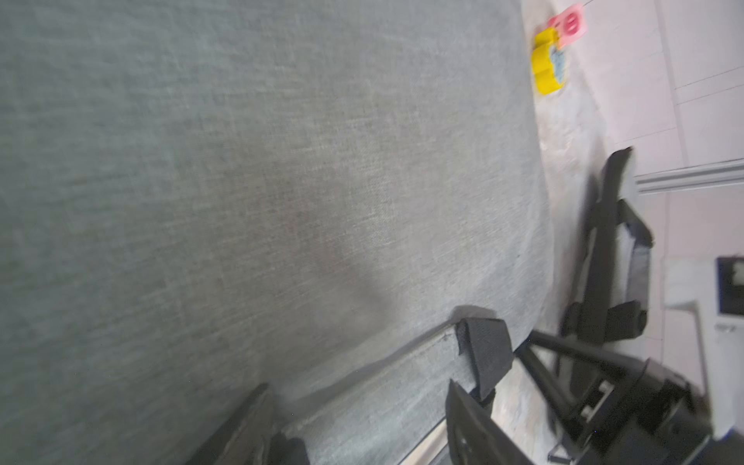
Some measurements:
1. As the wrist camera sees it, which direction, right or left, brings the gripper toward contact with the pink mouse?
Right.
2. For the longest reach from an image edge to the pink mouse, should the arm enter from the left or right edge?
Left.
